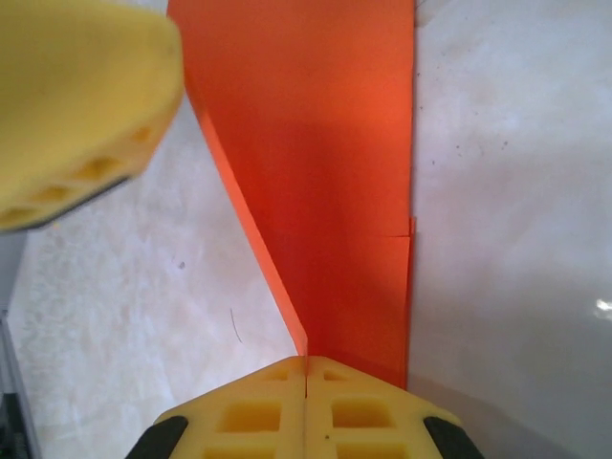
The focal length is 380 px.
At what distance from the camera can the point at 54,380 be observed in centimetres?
28.1

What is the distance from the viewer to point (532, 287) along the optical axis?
0.073 m

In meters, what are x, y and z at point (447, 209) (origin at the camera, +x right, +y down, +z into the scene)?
(0.033, -0.006, 0.088)

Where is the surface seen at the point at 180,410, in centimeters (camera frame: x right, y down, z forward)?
(-2.2, 3.1, 6.6)

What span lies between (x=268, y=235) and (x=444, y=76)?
62 mm

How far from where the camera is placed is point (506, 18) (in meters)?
0.086

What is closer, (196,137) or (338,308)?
(338,308)

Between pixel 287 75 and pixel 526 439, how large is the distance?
0.104m

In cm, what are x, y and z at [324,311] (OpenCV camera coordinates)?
(0.5, 2.0, 9.8)

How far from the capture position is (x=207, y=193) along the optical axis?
16.8cm

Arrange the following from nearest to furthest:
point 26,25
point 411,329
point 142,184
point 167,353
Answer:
point 26,25 < point 411,329 < point 167,353 < point 142,184

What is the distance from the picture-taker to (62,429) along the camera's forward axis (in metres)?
0.247

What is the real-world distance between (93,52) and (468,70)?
8.1 cm

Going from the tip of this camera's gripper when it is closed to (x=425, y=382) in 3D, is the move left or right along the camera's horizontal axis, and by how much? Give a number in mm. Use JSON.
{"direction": "right", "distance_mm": 26}

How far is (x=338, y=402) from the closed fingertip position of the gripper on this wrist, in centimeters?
2.5

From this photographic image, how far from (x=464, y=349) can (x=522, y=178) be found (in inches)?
1.49

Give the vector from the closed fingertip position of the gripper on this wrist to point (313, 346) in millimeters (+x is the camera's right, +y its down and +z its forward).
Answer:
(1, -6, 4)

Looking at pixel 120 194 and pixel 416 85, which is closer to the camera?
pixel 416 85

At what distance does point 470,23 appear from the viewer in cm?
9.2

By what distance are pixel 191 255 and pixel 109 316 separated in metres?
0.097

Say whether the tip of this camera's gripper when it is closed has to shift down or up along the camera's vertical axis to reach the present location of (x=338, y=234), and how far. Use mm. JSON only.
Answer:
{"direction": "up", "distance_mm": 35}

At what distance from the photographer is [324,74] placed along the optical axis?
0.351 ft

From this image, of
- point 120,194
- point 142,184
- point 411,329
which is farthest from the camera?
point 120,194

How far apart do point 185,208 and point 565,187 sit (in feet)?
0.506

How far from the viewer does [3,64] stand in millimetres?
63

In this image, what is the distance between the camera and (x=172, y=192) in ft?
0.638

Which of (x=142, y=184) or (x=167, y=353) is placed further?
(x=142, y=184)
